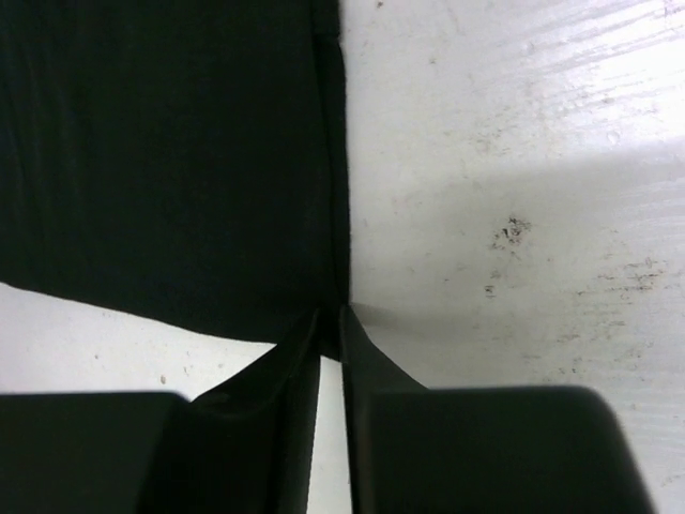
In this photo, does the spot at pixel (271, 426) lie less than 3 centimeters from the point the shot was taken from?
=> No
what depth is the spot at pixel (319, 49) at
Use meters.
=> 0.133 meters
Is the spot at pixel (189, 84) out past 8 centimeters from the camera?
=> Yes
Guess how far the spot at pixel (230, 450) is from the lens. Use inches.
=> 1.8 inches
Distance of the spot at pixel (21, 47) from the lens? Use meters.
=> 0.223 meters
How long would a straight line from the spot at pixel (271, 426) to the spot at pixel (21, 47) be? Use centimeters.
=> 27.2 centimeters
